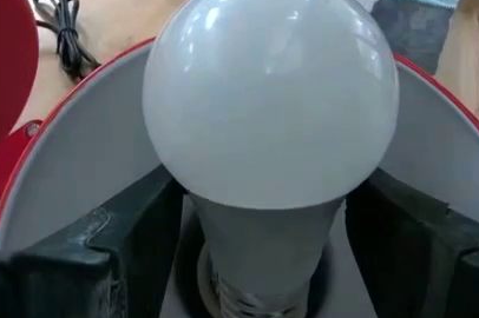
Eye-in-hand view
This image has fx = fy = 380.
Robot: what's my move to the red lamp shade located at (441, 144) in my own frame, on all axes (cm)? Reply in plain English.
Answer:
5.5 centimeters to the right, 0.6 centimeters up and 1.0 centimeters forward from the fingertips.
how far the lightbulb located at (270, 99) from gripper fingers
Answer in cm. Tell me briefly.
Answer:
roughly 4.9 centimeters
